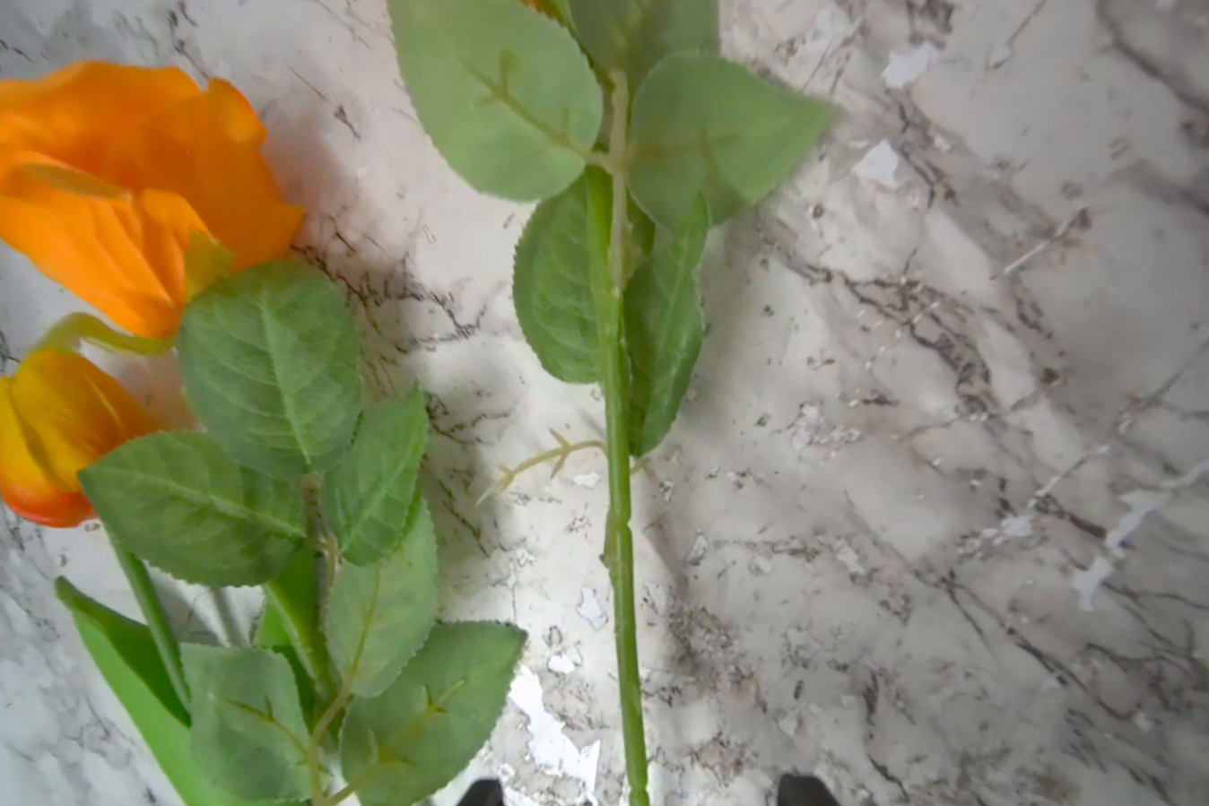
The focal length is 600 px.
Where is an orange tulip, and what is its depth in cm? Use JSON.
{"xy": [107, 164], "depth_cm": 13.1}
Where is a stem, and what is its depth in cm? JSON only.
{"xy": [609, 224], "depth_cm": 12.4}
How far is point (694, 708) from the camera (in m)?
0.146
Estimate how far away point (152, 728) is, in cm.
15.7
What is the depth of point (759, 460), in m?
0.145
